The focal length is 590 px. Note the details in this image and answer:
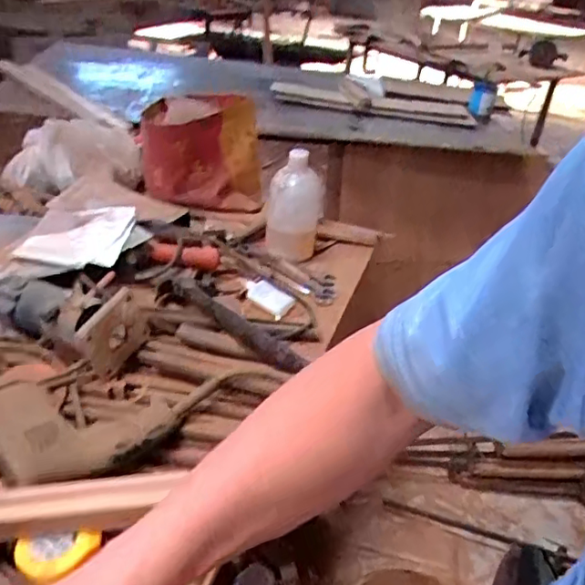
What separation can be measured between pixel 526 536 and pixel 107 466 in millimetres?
1231

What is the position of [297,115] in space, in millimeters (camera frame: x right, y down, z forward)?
(14, -491, 1630)

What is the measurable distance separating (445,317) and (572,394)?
7.9 centimetres

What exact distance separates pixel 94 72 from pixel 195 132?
34.00 inches

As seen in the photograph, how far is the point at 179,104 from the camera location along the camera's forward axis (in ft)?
3.93

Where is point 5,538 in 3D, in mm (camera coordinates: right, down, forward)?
(-257, 220, 527)

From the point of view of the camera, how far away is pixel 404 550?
1405mm

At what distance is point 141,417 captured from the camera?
0.67m

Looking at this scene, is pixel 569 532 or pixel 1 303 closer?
pixel 1 303

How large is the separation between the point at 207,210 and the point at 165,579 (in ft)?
3.06

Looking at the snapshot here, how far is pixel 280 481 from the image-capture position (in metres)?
0.37

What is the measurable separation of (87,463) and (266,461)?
31.1 cm

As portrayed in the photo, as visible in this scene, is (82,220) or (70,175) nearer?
(82,220)

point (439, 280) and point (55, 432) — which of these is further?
point (55, 432)

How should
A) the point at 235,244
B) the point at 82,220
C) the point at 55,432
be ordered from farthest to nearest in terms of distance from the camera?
1. the point at 235,244
2. the point at 82,220
3. the point at 55,432

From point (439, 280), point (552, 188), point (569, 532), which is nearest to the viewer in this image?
point (552, 188)

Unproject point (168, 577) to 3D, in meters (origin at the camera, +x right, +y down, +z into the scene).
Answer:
(-0.071, 0.162, 0.335)

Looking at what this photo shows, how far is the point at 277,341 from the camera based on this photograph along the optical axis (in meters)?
0.88

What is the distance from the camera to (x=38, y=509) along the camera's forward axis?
0.53 m

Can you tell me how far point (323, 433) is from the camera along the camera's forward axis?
1.226 ft

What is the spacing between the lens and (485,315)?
0.31 metres

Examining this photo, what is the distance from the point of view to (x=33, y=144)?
117.9 centimetres

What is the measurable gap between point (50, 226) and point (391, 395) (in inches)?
30.07
